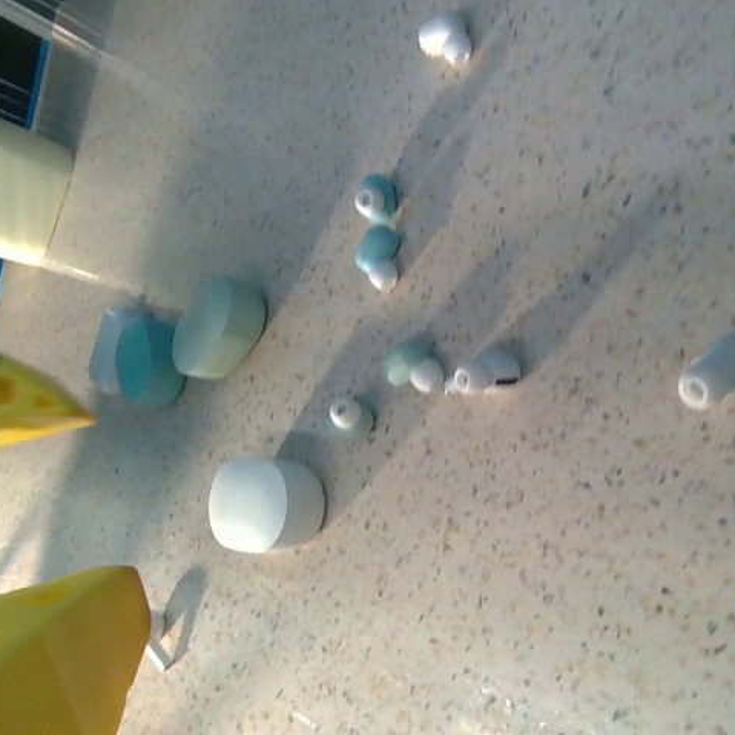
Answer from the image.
1. Sweeping your eyes right to left across the picture, which one do you see second, the scattered earbuds at column 487, row 372 or the lone white earbud at column 725, row 369?
1: the scattered earbuds
2: the lone white earbud
1
2. Suppose I rotate this shot 90° counterclockwise to make it portrait. Will the scattered earbuds at column 487, row 372 sit higher or lower in the frame than the lone white earbud at column 725, row 369?
1: lower
2: higher
1
3. Is the blue case at column 134, row 359 closer to the image's left edge than to its right edge?
1: no
2: yes
2
4. If this image were projected onto a see-through screen, is the blue case at column 134, row 359 on the left or right for viewers on the projector's side?
1: right
2: left
2
5. A case fits the green case at column 220, row 324 snugly. Would there be room to spare if the lone white earbud at column 725, row 369 were put in it instead?
1: no
2: yes
2
